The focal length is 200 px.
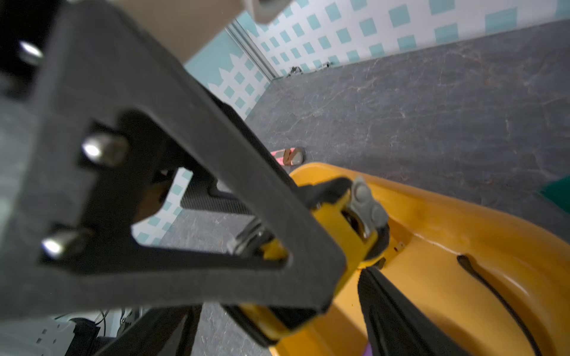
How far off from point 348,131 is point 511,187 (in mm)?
204

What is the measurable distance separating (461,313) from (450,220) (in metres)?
0.07

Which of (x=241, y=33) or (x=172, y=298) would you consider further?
(x=241, y=33)

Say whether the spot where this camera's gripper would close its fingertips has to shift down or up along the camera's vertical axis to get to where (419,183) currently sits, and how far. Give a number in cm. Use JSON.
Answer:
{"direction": "up", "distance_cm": 3.9}

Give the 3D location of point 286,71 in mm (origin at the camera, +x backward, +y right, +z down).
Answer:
(-705, 20, -332)

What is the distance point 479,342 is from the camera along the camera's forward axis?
14.0 cm

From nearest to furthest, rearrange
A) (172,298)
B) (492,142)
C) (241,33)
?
(172,298), (492,142), (241,33)

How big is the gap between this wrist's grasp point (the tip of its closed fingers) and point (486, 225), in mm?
148

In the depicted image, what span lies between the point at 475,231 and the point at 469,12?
12.14 inches

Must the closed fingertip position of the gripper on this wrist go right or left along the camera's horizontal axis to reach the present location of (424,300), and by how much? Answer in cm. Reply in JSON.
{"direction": "right", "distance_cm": 12.2}

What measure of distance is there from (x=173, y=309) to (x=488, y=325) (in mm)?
206

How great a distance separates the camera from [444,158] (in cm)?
21.7

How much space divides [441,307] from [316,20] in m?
0.52

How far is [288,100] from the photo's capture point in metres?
0.56

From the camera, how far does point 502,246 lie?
0.14 m

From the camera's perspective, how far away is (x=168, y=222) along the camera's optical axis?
0.68 meters

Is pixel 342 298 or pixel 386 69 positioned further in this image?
pixel 386 69

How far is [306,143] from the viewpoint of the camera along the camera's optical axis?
0.40 metres

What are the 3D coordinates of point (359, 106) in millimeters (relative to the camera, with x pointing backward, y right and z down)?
(-353, 139, -109)

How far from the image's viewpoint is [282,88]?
64.2cm

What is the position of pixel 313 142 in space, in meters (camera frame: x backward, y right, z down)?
(-0.387, 0.063, -0.054)

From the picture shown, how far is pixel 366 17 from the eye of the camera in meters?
0.38

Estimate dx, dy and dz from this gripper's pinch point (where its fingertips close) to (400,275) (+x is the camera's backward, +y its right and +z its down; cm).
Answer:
(-9.4, 11.3, 4.0)

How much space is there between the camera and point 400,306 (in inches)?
2.75

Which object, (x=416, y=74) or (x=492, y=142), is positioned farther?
(x=416, y=74)

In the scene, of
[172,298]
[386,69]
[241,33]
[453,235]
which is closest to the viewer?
[172,298]

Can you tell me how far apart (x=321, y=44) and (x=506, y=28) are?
0.33 metres
